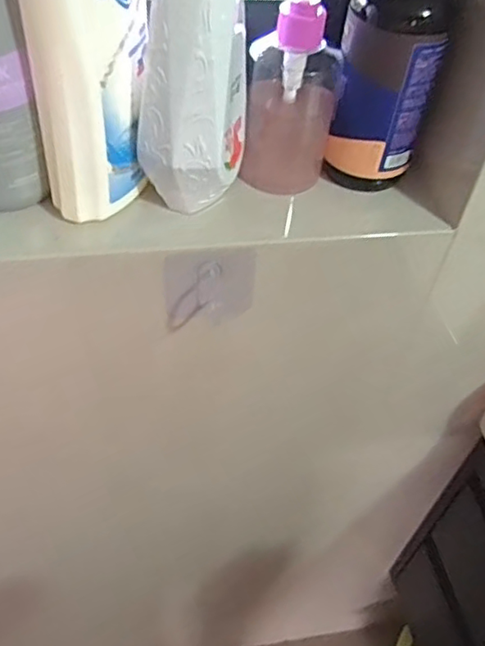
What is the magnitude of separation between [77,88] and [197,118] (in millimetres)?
72

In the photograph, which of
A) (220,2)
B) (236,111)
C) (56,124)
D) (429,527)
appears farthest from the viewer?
(429,527)

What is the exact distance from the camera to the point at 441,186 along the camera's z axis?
1.496ft

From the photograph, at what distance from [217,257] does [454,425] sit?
39.7 cm

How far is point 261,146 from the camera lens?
446 mm

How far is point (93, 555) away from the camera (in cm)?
126.4

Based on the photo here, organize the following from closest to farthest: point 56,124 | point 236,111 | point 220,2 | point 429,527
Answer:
point 220,2 → point 56,124 → point 236,111 → point 429,527

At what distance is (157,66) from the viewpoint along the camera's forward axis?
357 mm

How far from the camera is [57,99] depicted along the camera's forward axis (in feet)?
1.166

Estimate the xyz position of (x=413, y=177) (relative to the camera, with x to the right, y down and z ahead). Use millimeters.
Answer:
(133, -114, 477)

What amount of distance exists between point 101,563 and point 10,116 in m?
1.103

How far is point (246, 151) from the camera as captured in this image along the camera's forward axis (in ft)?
1.463

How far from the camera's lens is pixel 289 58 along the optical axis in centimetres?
41.2

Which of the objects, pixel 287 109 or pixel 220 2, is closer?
pixel 220 2

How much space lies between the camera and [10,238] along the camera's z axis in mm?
471

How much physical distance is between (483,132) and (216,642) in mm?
1099

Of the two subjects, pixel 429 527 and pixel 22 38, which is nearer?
pixel 22 38

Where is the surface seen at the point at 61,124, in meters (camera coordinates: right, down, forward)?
(-0.110, -0.121, 0.366)

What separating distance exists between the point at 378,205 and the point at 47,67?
0.852ft

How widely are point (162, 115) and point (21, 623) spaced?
117.1cm

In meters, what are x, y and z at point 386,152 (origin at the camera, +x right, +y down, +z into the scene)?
(0.103, -0.122, 0.438)

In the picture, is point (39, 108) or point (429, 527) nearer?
point (39, 108)

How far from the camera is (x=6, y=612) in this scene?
47.11 inches
